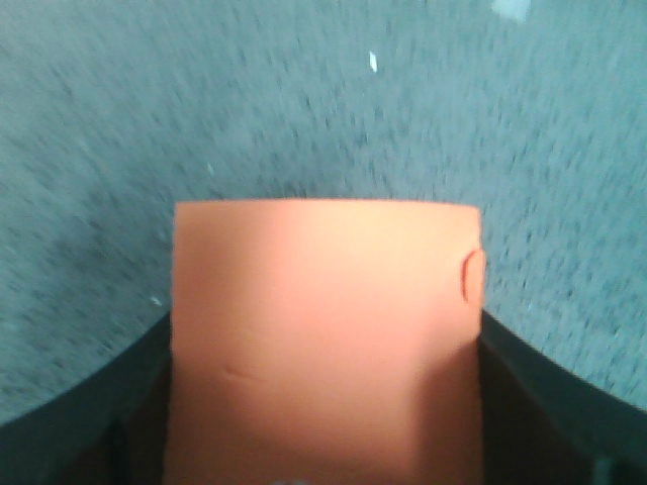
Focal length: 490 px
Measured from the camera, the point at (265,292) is 0.091 m away.
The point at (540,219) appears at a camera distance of 0.219 m.
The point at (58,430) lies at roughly 0.066 m from the camera.
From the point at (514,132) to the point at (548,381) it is 0.167 m.
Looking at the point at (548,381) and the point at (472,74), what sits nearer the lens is the point at (548,381).
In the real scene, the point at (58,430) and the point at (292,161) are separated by 0.156 m, point to point.
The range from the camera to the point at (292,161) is 0.212 m.
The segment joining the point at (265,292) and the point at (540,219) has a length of 0.167 m.
